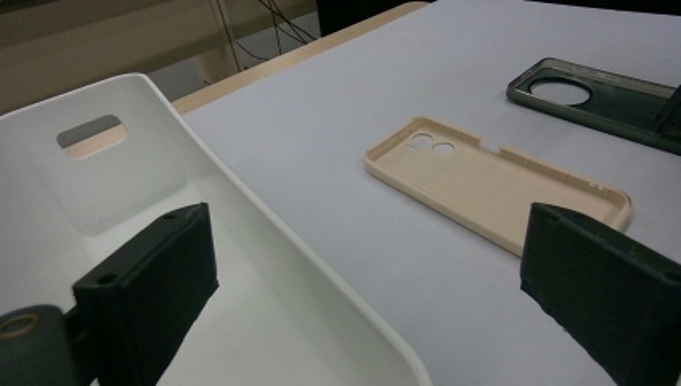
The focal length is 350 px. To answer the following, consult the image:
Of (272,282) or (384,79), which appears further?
(384,79)

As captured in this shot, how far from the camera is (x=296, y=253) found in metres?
0.12

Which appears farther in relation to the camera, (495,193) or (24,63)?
(24,63)

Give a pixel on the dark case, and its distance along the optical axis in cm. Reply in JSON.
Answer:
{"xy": [599, 97], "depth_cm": 30.8}

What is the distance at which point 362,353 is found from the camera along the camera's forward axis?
11.6 cm

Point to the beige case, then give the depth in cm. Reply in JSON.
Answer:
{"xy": [497, 182], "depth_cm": 24.8}

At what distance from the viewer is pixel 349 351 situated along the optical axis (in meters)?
0.13

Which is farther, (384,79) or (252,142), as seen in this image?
(384,79)

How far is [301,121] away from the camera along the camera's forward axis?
0.35 meters

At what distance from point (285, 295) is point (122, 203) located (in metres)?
0.17

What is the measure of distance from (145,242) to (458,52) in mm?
435

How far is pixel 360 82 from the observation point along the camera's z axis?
1.299 feet

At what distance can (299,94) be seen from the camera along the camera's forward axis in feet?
1.29

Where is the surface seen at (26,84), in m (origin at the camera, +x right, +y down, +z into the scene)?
(-1.114, -0.386, 1.232)

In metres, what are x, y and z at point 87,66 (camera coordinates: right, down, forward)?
(-0.958, -0.480, 1.314)

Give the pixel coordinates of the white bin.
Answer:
(265,234)

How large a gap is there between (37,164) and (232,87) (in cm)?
28.3

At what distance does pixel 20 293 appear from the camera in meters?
0.21

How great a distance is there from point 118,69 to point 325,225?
5.017 feet

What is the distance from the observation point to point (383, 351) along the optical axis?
0.310 feet
